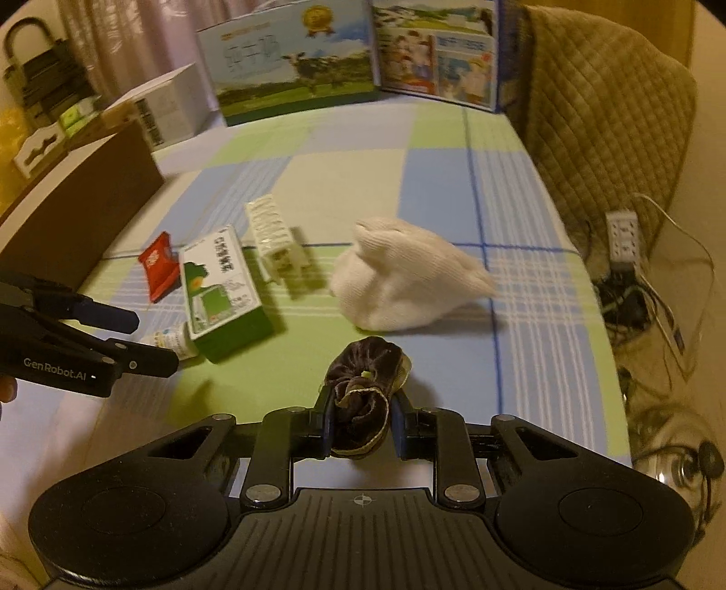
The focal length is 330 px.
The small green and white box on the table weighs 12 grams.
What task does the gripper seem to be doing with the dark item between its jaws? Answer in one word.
Grasping

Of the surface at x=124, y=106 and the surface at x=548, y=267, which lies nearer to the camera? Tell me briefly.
The surface at x=548, y=267.

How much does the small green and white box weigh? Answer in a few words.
12 grams

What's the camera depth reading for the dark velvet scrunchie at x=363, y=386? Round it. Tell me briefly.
About 12 cm.

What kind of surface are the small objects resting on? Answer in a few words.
A table with a plaid cover

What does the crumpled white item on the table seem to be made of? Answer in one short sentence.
It seems to be made of soft fabric.

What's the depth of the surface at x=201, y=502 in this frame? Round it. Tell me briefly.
5 cm from the camera.

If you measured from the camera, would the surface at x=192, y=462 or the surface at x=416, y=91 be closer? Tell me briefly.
Pretty sure it's the surface at x=192, y=462.

